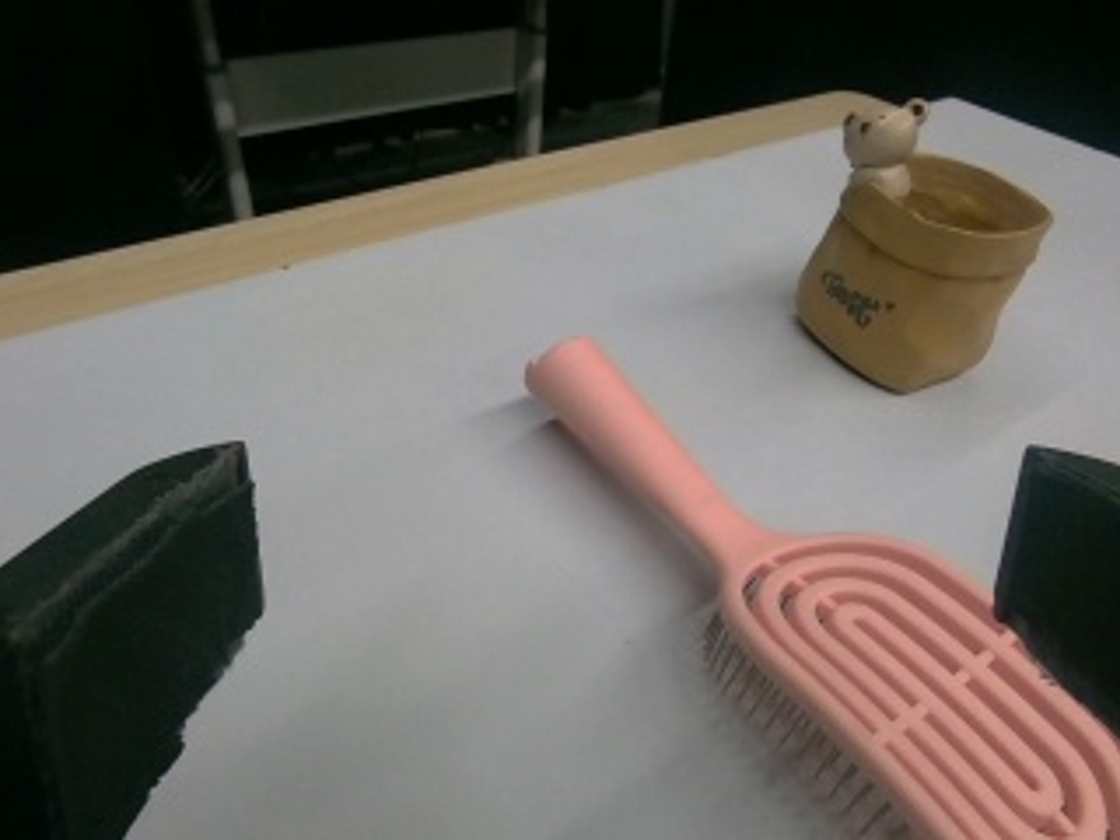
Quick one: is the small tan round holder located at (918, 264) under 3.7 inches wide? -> yep
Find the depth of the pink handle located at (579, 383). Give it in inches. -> 10.4 inches
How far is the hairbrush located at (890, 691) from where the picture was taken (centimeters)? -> 18.0 centimeters
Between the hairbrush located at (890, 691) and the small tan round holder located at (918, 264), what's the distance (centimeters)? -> 17.8 centimeters
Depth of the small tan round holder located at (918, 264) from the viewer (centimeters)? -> 29.2 centimeters
